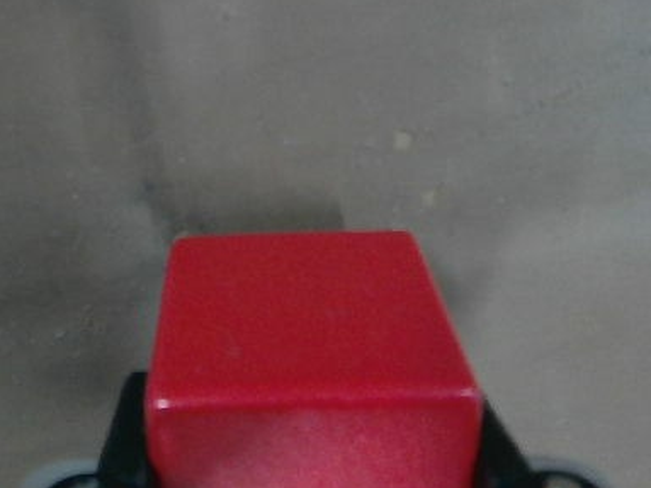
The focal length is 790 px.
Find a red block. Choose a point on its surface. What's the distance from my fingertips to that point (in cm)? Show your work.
Where the fingertips would meet: at (308, 413), depth ≈ 16.0 cm
Red block: at (313, 400), depth ≈ 11.5 cm
Ahead = object depth − fingertip depth = 11.5 − 16.0 = -4.5 cm
Right of the fingertips ≈ -0.3 cm
Down from the fingertips ≈ -1.8 cm
Total distance = √(ahead² + right² + down²) = √((-4.5)² + (-0.3)² + (-1.8)²) = 4.9 cm
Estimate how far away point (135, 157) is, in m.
0.16
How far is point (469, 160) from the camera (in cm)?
16.8
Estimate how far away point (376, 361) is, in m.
0.12
